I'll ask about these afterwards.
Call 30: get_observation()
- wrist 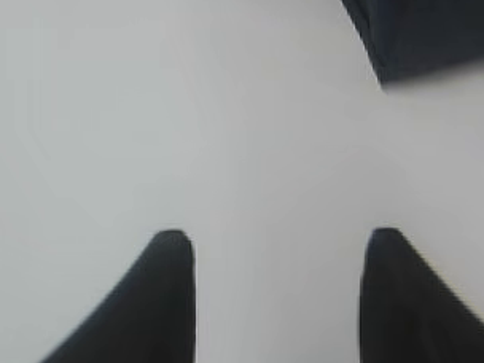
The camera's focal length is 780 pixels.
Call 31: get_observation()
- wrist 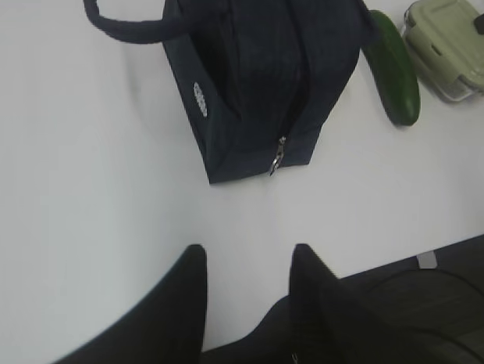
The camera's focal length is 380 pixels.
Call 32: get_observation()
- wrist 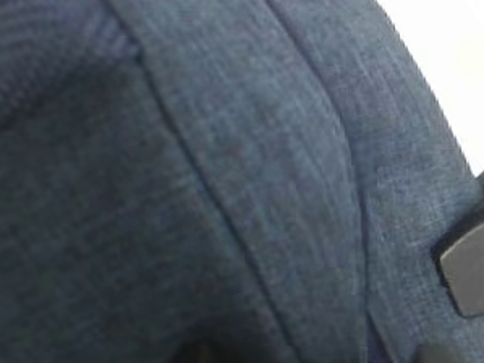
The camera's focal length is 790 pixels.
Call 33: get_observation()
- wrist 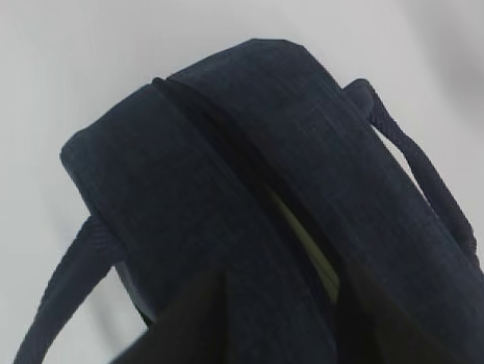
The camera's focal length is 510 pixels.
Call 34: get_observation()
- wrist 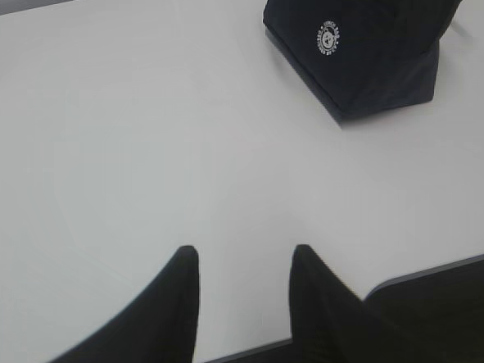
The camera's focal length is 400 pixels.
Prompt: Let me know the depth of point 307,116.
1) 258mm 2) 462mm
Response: 2)

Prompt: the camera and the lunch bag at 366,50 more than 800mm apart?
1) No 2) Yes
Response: 1)

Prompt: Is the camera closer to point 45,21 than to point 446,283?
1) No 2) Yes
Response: 1)

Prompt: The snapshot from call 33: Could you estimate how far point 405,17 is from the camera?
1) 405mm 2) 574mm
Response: 1)

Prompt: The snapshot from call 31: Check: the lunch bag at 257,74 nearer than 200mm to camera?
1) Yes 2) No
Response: 2)

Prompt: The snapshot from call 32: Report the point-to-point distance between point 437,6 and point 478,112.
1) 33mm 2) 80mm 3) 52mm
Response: 3)

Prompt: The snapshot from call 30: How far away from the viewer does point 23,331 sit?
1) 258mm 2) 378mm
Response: 2)

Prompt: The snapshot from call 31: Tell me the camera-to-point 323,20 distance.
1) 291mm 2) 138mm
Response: 1)

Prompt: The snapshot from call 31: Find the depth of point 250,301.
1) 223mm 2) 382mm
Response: 2)

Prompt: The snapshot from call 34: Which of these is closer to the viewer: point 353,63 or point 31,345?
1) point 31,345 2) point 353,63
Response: 1)

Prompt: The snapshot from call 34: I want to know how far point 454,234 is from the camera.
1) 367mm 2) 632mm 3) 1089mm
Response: 1)

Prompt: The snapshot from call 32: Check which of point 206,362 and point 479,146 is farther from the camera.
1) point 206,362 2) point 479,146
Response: 2)

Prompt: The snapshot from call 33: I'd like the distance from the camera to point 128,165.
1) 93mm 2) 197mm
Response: 2)

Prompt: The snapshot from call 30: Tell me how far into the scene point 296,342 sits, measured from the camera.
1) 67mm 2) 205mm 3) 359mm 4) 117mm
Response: 3)

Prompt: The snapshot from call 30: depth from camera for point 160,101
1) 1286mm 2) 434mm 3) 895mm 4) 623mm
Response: 2)

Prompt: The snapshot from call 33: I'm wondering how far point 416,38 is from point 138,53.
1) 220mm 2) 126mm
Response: 1)

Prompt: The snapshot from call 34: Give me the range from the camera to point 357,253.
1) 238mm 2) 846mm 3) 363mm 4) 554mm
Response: 3)

